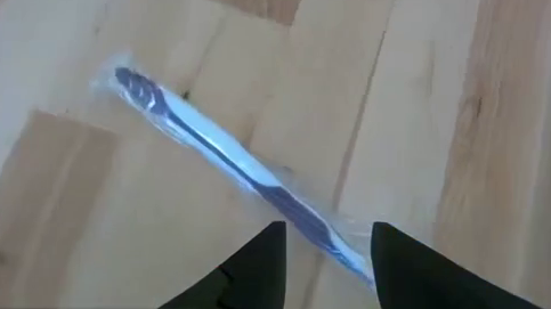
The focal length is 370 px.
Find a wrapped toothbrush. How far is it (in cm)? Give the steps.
Pixel: (234, 172)
Opposite edges: (114, 71), (365, 260)
Span in the image = sqrt((365 - 114)^2 + (260 - 71)^2) = 314 px
Physical span ≈ 13.5 cm
Distance = focal length * physical span / span in the image = 370 * 13.5 / 314 = 15.9 cm
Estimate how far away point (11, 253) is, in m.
0.14
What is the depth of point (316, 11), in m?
0.18
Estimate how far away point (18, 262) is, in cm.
14.1
